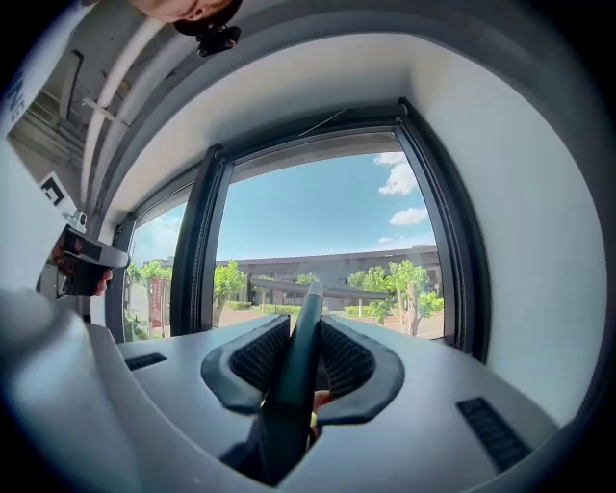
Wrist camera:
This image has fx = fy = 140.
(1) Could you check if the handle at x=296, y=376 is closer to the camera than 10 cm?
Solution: yes
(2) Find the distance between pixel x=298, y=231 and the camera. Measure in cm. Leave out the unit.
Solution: 48.8
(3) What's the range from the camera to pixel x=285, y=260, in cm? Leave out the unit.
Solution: 47.9
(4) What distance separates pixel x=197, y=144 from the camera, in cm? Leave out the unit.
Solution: 58.0
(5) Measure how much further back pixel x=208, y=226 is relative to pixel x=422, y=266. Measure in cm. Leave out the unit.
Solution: 17.2
